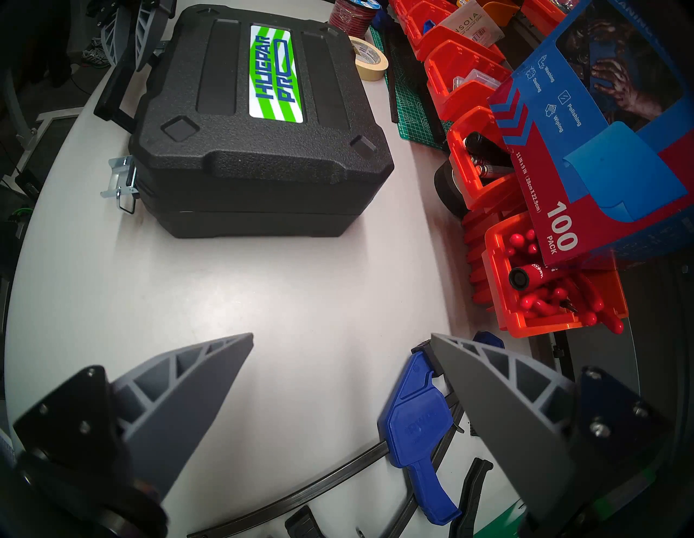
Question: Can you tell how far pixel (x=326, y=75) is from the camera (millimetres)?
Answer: Around 239 millimetres.

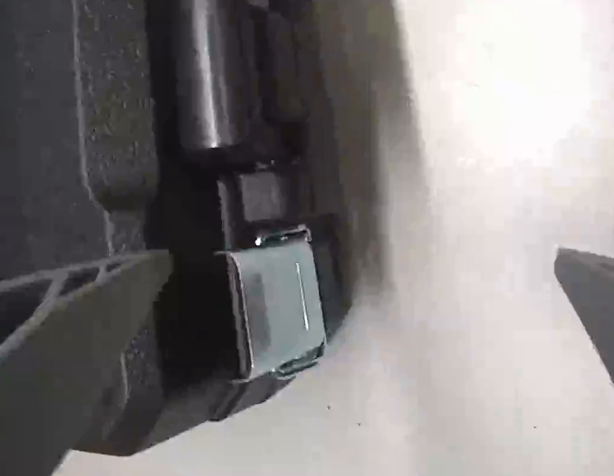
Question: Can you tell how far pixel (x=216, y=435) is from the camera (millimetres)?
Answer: Around 280 millimetres.

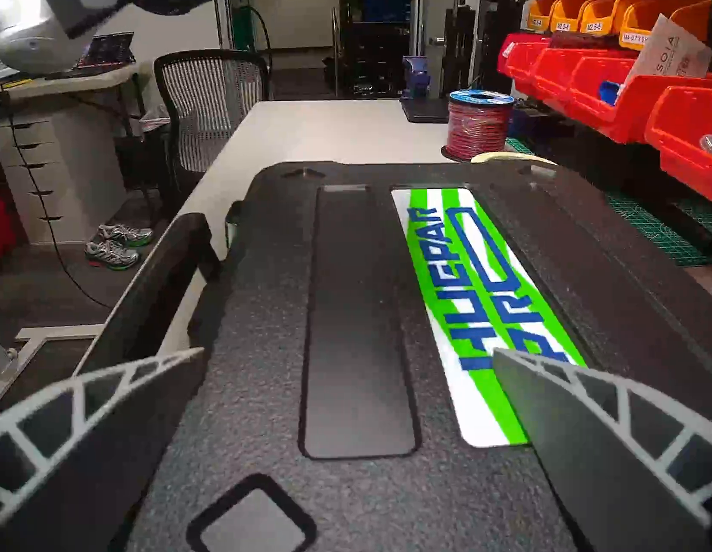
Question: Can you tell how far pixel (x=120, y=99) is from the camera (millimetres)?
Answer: Around 2078 millimetres.

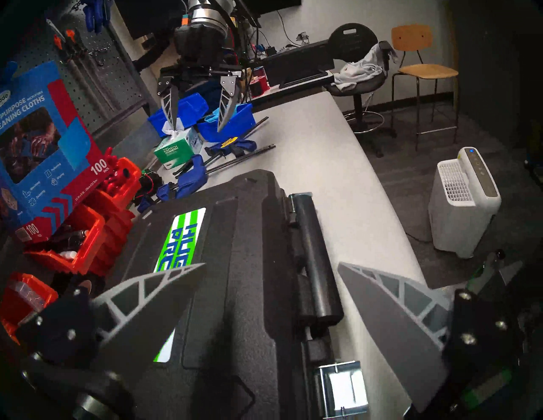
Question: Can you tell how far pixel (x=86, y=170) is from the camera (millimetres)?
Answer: Around 299 millimetres.

